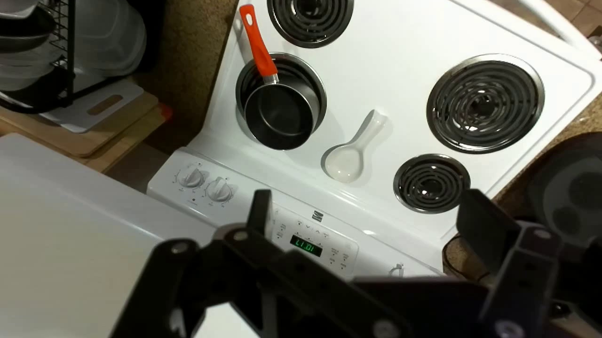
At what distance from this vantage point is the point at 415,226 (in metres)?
0.980

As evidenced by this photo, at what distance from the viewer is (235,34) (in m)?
0.806

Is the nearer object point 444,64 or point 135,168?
point 444,64

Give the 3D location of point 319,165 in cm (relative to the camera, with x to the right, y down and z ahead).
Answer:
(4.4, -1.2, 93.9)

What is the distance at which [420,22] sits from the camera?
70.8 cm

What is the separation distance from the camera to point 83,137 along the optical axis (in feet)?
2.291

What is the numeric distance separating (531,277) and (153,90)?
104.4 cm

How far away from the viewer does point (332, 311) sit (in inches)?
2.94

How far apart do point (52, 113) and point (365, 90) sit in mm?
664

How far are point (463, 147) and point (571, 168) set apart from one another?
0.234m

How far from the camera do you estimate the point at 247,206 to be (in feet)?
2.619

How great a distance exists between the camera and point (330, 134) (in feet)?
2.914

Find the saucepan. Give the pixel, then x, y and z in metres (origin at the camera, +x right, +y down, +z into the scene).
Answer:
[278,117], at (-0.063, -0.133, 0.873)

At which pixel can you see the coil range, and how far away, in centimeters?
(385, 56), 75.9 centimeters

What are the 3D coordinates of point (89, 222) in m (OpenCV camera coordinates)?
(-0.151, 0.037, 0.244)

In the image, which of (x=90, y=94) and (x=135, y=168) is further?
(x=135, y=168)

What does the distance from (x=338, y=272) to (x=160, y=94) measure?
0.690m

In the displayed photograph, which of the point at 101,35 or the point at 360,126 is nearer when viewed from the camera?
the point at 101,35

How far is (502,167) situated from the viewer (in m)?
0.835
